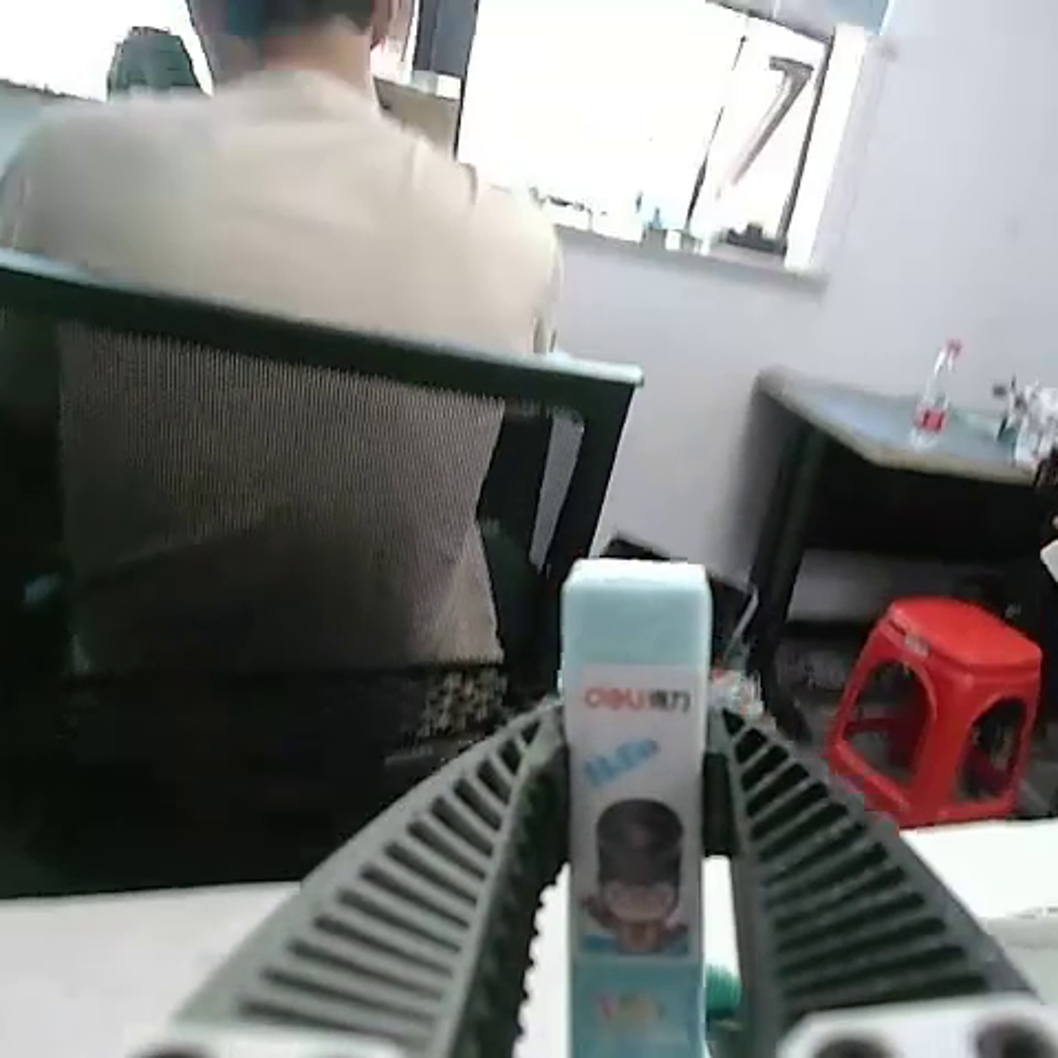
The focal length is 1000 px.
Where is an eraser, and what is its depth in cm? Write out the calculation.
Position in the image: (635, 638)
Endpoints: (569, 807), (702, 807)
Apparent span = 702 - 569 = 133 px
True span ≈ 1.6 cm
Depth = focal length × true span / apparent span = 1000 × 1.6 / 133 = 12.0 cm
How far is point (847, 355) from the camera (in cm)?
268.9
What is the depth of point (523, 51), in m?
2.264
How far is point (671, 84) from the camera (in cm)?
238.4
